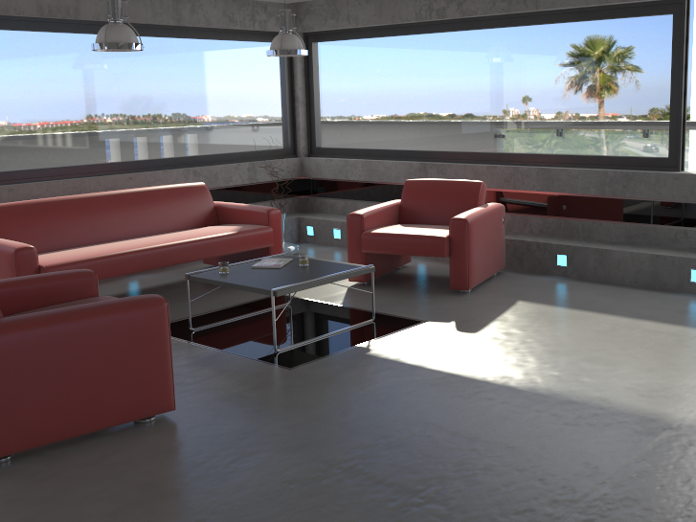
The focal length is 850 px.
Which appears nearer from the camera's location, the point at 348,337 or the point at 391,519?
the point at 391,519

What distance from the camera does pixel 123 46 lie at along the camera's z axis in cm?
656

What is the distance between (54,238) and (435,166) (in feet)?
12.9

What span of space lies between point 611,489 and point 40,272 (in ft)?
14.8

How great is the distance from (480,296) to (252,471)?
11.8ft

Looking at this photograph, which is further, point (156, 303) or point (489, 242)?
point (489, 242)

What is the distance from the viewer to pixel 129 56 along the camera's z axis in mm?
8755

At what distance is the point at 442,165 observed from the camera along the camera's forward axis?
29.5 ft

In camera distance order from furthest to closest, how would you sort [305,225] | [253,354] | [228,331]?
[305,225]
[228,331]
[253,354]

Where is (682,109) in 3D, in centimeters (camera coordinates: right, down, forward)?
(293, -133, 727)

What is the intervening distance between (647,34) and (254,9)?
4438 mm

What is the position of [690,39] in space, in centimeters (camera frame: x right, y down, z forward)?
(918, -593, 2212)

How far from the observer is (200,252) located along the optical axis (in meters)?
7.36

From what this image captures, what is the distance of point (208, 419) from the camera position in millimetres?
4623

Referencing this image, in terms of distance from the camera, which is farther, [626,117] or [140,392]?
[626,117]

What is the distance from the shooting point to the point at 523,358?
5418 mm

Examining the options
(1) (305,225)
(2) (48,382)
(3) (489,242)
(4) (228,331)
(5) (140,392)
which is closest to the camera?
(2) (48,382)

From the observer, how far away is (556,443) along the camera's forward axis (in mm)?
4088

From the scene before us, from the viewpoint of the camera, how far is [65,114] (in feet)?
27.3

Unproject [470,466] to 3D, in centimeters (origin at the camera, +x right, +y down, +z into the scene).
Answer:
(56, 94, 388)

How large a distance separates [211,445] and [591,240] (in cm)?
480

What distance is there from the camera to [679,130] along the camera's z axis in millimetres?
7314

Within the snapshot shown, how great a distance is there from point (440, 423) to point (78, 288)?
7.79ft
